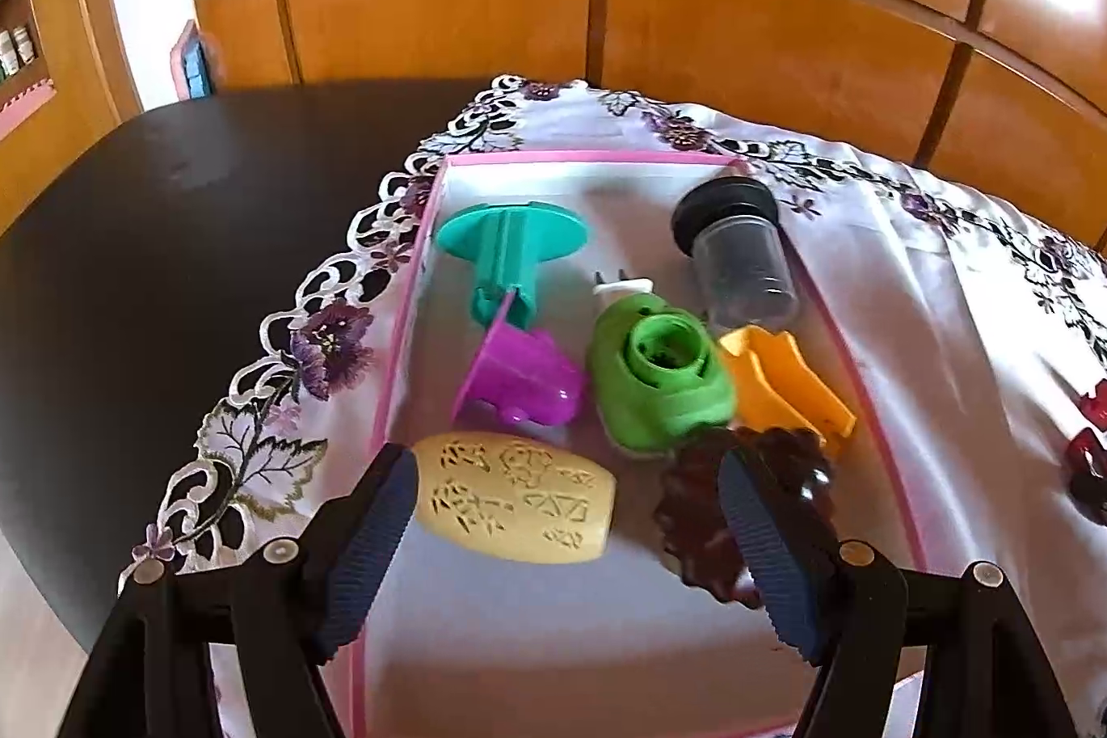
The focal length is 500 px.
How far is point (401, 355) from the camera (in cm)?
19.1
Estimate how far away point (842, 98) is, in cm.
41.4
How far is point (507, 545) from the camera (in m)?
0.144
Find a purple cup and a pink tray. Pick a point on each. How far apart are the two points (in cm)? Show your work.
Purple cup: pixel (527, 375), depth ≈ 17.5 cm
Pink tray: pixel (885, 456), depth ≈ 15.6 cm
Offset in the image plane ≈ 13.9 cm
Depth offset = 17.5 − 15.6 = 1.9 cm
Total distance = √(offset in the image plane² + depth offset²) = √(13.9² + 1.9²) = 14.0 cm
